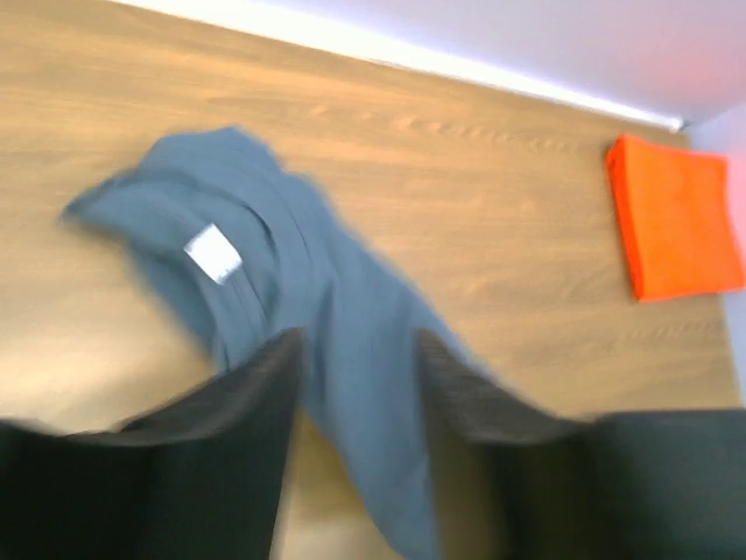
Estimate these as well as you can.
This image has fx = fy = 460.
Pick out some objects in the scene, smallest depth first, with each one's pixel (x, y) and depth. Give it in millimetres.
1. blue-gray cloth: [360, 320], 354 mm
2. orange box: [678, 239], 592 mm

